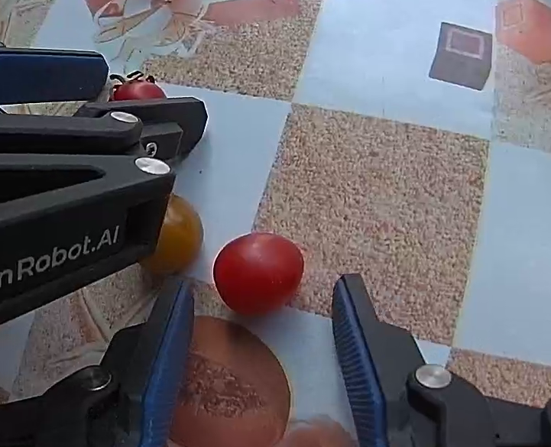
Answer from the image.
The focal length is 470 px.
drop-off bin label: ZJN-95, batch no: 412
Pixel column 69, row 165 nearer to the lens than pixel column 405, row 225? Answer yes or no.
yes
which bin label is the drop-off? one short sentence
The drop-off bin label is ZJN-95.
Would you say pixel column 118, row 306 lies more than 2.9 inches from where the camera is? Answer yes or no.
yes
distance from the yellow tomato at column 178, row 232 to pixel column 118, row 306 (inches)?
approximately 1.4 inches
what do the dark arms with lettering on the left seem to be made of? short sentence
They look like dark plastic with metal pins at the joints.
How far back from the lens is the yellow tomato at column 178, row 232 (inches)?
approximately 5.1 inches
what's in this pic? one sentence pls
Small red and orange-yellow tomatoes on a patterned, checked surface, with dark gripper parts reaching in from the left and bottom.
